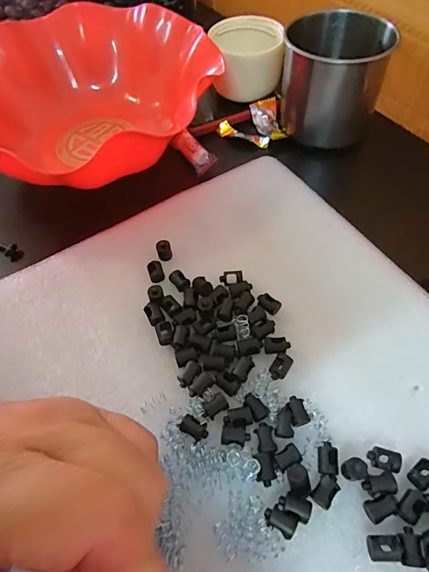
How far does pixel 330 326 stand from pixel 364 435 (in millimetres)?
64

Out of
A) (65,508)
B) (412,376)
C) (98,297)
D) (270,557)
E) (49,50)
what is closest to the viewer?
(65,508)

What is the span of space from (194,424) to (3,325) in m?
0.14

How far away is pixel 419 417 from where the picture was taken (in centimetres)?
20.3

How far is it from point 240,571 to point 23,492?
12.0cm

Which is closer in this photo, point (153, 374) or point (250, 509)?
point (250, 509)

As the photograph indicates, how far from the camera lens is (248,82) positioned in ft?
1.10

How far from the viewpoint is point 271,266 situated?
255mm

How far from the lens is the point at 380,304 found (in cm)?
23.8

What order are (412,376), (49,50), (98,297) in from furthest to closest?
(49,50) → (98,297) → (412,376)

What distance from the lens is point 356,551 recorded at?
0.17m

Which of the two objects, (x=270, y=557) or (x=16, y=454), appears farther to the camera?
(x=270, y=557)

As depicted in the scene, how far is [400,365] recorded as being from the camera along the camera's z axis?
0.22 m

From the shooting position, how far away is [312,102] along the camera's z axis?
0.31m

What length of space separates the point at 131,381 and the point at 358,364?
0.13 meters

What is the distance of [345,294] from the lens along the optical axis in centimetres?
24.4

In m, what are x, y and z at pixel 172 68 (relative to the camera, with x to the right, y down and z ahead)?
(-0.038, -0.193, 0.335)

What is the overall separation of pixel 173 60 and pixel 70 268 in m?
0.21

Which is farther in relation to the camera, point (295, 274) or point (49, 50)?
point (49, 50)

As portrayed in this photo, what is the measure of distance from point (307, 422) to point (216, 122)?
0.27 m

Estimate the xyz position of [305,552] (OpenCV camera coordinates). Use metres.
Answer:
(0.042, 0.122, 0.173)

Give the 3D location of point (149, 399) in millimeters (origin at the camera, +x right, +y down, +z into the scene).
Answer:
(-36, 63, 209)

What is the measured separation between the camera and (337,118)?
0.31m
